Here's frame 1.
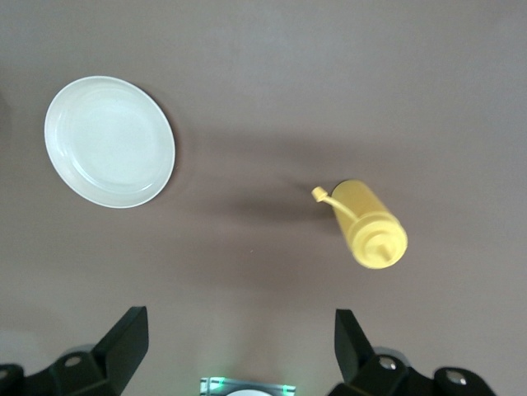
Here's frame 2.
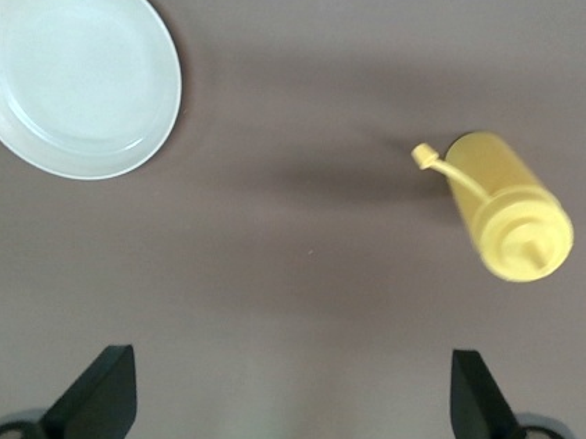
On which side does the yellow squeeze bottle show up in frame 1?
right
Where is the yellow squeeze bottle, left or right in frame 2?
right
